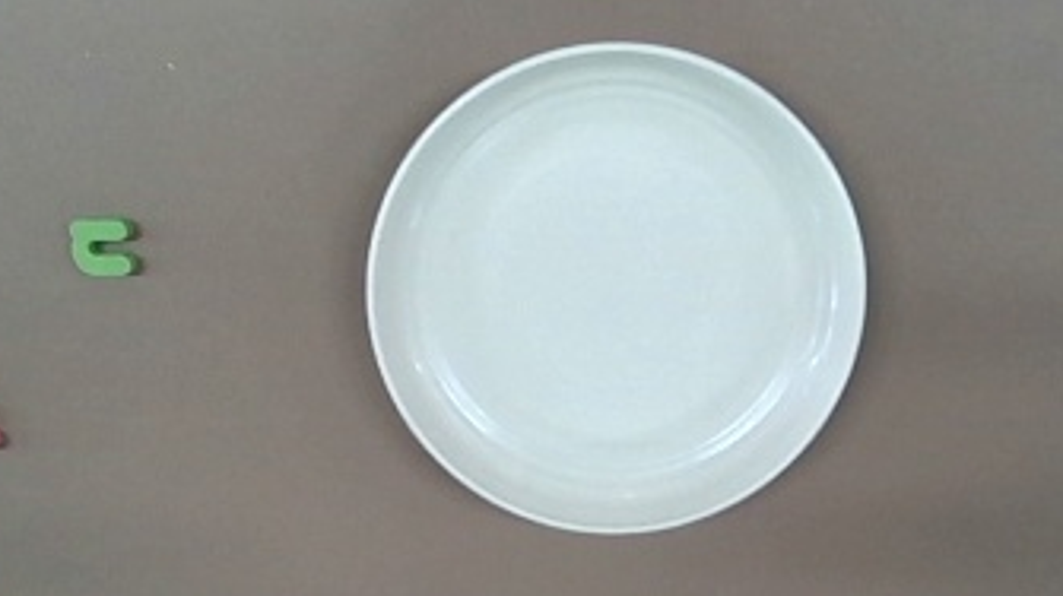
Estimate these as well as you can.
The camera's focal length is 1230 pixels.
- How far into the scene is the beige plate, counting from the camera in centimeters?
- 50.9 cm
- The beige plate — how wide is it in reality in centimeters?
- 19.9 cm
